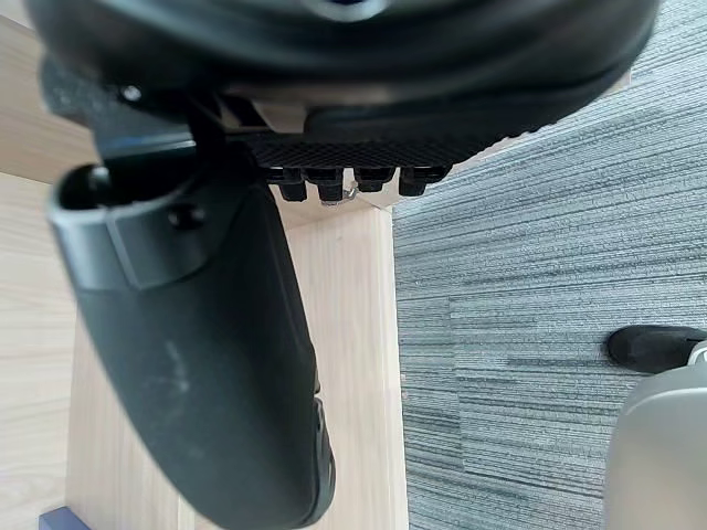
Please compute the straight-line distance between the surface at (645,211) and the surface at (361,468). (Unit: m) 0.652
Could you estimate how far the surface at (282,260) is from the camera? (Unit: m) 0.067
The surface at (600,436) and the surface at (636,483): which of them is farther from the lens? surface at (600,436)
the surface at (663,342) further from lens than the surface at (535,313) No
Roughly how far is the surface at (535,313) from the surface at (600,436) in the actual scene? (Unit: m) 0.195
distance from the surface at (282,260) to the surface at (663,342)? (Unit: m) 0.574
How far does the camera sit from the surface at (645,211)? (Unit: m) 0.483
How far is the surface at (361,468) from where the picture was taken? (Unit: m) 0.653
